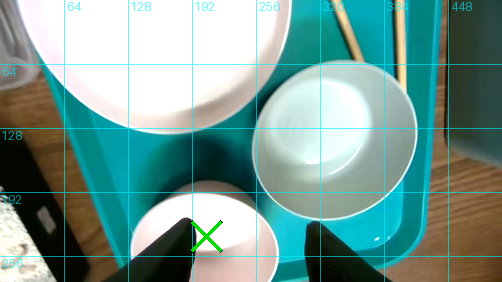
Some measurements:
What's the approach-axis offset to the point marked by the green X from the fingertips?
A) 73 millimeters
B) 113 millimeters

B

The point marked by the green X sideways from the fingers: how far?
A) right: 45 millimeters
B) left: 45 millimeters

B

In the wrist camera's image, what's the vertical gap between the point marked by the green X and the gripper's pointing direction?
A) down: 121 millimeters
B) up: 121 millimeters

A

